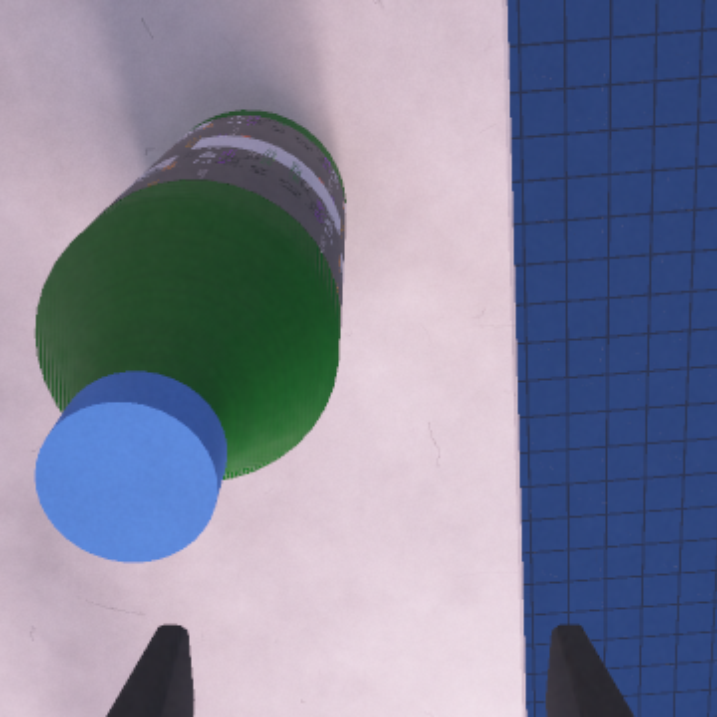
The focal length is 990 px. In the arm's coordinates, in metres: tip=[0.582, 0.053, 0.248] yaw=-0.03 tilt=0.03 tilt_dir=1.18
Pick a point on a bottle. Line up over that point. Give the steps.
Bottle: at (190, 333)
Spot straight below the gripper: (361, 180)
Error right in the picture ≈ -0.033 m
Error up in the picture ≈ 0.007 m (measured parallel to the ground, though from here the point appears below the landing spot)
Picture right, in the arm's axes = (cos(yaw), sin(yaw)) = (cos(-0.03), sin(-0.03)) = (1.000, -0.030)
Picture up, in the arm's axes = (-sin(yaw), cos(yaw)) = (0.030, 1.000)
Move = error right · picture right + error up · picture up = -0.033 · (1.000, -0.030) + 0.007 · (0.030, 1.000) = (-0.033, 0.008) m
New position = tip + move = (0.582, 0.053) + (-0.033, 0.008) = (0.549, 0.061) m
Distance to move = √((-0.033)² + 0.008²) = 0.034 m
Lined up before moving (within 0.02 m)? 0.034 ≥ 0.02, so no
